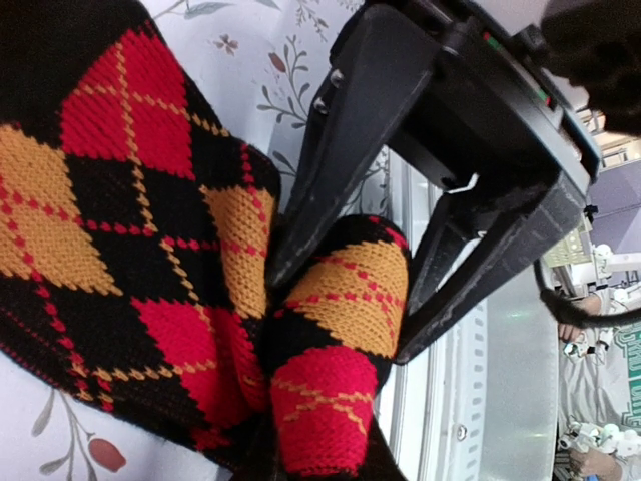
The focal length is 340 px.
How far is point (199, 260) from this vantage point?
8.4cm

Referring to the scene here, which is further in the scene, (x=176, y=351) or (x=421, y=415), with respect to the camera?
(x=421, y=415)

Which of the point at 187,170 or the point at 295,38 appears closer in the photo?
the point at 187,170

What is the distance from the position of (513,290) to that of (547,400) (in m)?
0.24

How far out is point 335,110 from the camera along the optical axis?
0.262ft

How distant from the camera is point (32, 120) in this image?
54mm

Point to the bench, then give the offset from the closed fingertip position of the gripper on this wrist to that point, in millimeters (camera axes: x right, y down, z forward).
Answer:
(250, 50), offset (-28, -128, 31)

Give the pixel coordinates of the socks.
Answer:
(150, 200)

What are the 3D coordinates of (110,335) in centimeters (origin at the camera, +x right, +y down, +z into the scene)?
(-4.4, 2.1, 6.2)

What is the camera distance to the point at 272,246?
3.49 inches

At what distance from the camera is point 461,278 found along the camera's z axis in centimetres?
9.5

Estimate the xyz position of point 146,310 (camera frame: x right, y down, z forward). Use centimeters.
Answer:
(-3.8, 1.7, 6.9)

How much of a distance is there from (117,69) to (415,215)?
159 millimetres

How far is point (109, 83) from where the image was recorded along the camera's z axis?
2.65 inches

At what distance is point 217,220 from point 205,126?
0.03 metres

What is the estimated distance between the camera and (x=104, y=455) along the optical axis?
0.06 m

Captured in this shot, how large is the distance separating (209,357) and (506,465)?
303 mm

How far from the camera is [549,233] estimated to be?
0.09 m

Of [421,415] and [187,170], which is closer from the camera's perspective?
[187,170]
